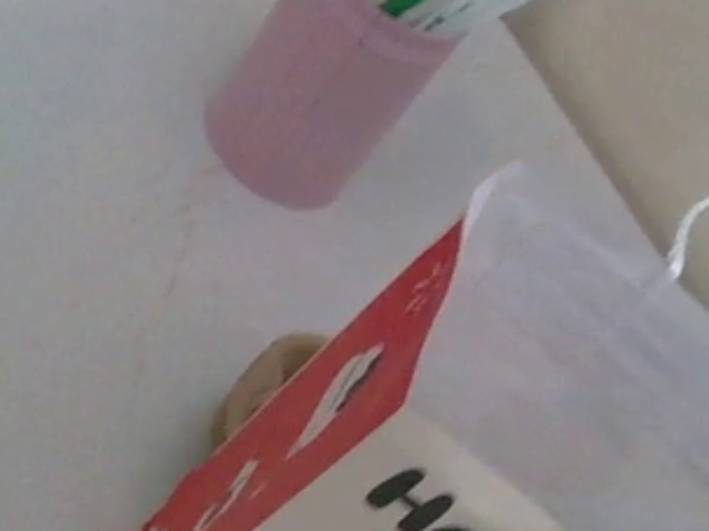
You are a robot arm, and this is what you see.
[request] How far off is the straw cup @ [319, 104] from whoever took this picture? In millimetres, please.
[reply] 551 mm
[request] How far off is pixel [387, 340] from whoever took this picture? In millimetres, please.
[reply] 245 mm
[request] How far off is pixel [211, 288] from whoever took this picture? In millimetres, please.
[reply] 536 mm
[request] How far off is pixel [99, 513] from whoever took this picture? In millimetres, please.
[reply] 419 mm
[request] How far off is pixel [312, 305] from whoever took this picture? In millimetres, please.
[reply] 572 mm
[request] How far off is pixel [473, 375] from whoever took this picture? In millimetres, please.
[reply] 321 mm
